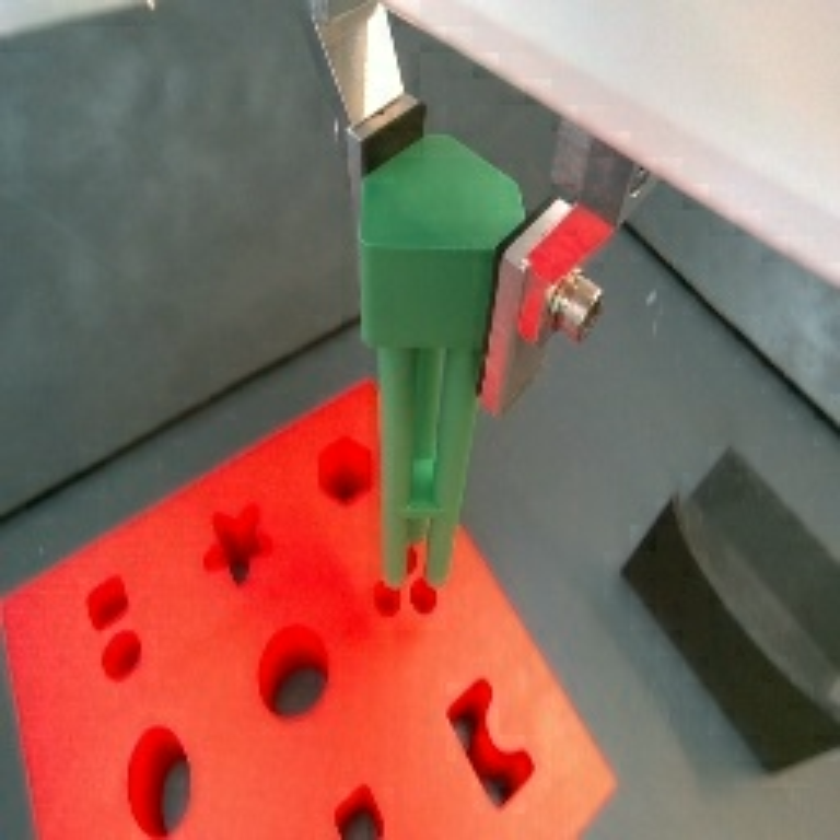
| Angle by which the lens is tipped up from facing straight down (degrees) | 38° |
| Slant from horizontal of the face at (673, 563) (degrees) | 90° |
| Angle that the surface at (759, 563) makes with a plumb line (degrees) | 43° |
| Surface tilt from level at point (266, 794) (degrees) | 0° |
